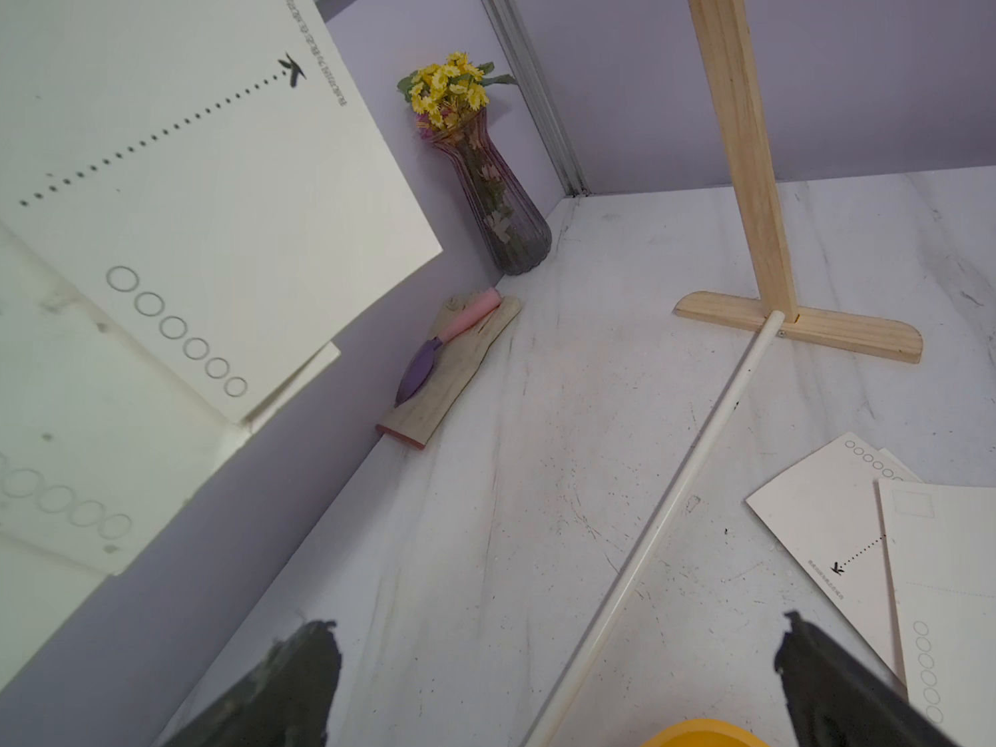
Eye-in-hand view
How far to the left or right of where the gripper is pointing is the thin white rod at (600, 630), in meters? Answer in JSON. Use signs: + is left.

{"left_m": -0.026}

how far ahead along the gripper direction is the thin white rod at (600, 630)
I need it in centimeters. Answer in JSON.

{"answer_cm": 16.3}

